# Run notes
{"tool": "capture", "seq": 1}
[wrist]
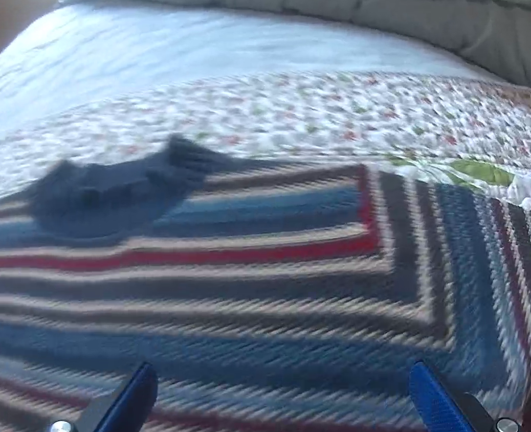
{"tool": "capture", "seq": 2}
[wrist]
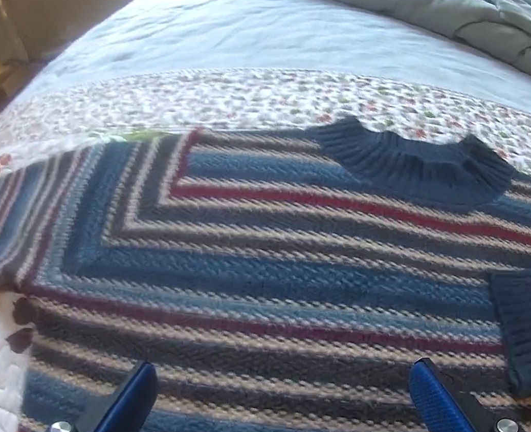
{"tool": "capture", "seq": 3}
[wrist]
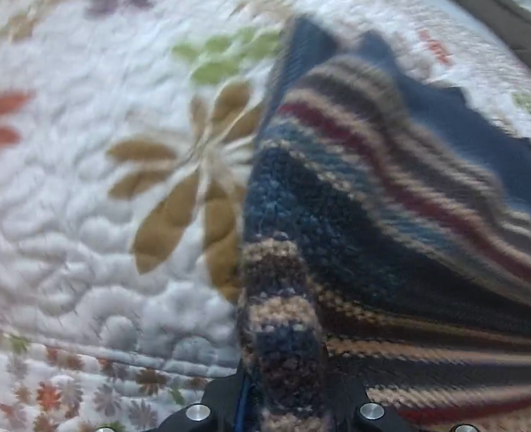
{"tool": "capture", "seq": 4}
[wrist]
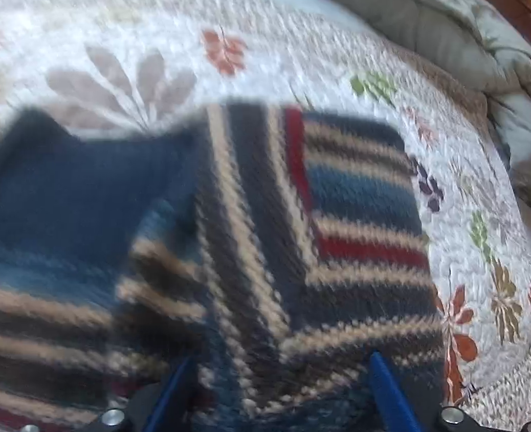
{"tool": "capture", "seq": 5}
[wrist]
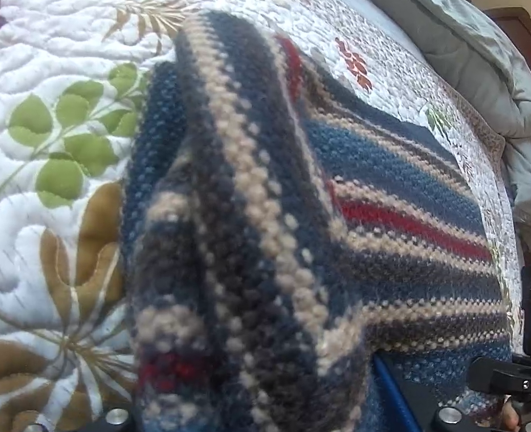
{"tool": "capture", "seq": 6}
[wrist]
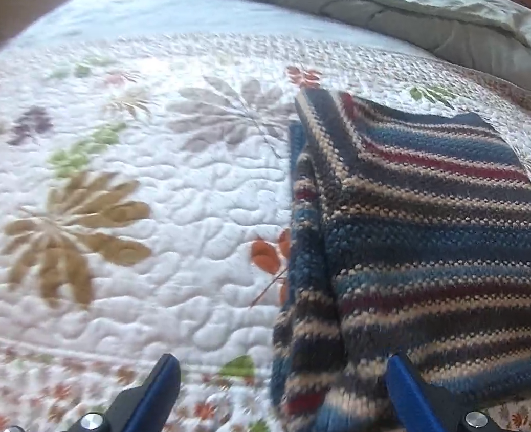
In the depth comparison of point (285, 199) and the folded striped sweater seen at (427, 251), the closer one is the folded striped sweater seen at (427, 251).
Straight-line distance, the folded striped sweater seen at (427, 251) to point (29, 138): 17 inches.
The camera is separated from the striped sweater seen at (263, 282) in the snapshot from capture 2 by 7 inches.
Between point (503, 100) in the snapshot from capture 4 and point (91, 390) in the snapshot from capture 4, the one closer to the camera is point (91, 390) in the snapshot from capture 4.
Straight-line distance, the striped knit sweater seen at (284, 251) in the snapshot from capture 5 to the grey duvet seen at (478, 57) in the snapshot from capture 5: 34 inches.
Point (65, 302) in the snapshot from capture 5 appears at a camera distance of 3 inches.
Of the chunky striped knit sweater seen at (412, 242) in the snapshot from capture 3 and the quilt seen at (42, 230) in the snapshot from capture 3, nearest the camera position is the quilt.
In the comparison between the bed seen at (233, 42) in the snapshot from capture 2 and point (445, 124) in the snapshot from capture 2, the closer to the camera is point (445, 124) in the snapshot from capture 2.
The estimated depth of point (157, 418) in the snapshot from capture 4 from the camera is 3 inches.
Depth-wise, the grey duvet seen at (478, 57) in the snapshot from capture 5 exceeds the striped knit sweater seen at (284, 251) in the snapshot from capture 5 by 21 inches.
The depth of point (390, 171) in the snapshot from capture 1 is 9 inches.
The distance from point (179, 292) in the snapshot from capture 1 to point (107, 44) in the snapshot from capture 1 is 24 inches.
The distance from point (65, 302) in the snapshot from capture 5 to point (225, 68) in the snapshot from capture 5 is 3 inches.
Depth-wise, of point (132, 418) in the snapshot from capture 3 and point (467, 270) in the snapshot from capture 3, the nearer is point (132, 418) in the snapshot from capture 3.
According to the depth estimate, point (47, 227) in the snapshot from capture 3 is 5 inches from the camera.
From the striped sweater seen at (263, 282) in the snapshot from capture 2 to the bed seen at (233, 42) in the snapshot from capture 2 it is 19 inches.
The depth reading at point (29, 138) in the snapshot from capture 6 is 12 inches.
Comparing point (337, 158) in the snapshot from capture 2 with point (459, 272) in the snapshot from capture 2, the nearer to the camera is point (459, 272) in the snapshot from capture 2.
